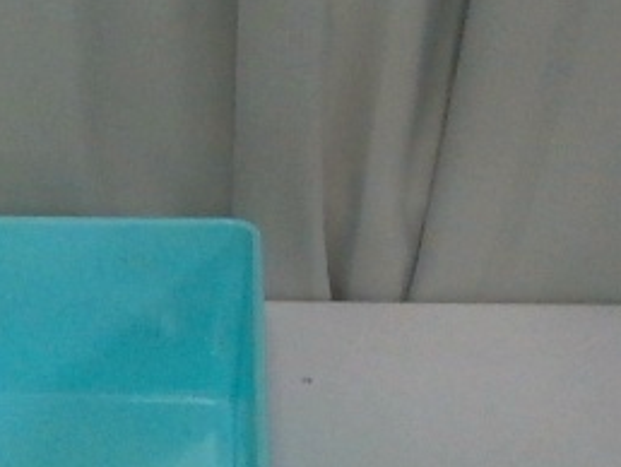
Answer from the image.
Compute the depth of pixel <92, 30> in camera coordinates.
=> 44.9cm.
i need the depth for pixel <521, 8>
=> 46.2cm.
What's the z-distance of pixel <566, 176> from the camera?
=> 52.4cm.
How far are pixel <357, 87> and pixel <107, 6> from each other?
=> 12.9cm.
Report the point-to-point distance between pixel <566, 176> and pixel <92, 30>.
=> 25.8cm.
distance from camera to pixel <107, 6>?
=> 44.5cm.
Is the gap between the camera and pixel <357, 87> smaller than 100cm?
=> Yes.
